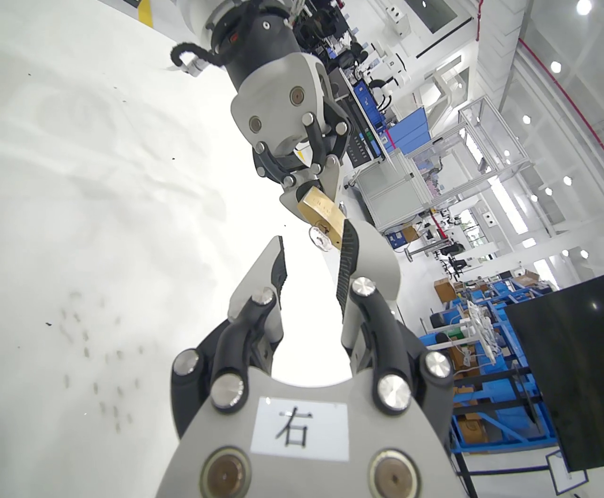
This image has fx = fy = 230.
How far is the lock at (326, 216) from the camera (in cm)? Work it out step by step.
Actual size ≈ 2.2 cm
Edges: (317, 227), (337, 205)
Size in the image = √((337 - 317)² + (227 - 205)²) = 30 px
Depth = focal length × actual size / size in the image = 230 × 2.2 / 30 = 16.9 cm
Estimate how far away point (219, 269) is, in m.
0.304
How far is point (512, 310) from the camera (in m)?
1.650
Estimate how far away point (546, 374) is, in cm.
148.1
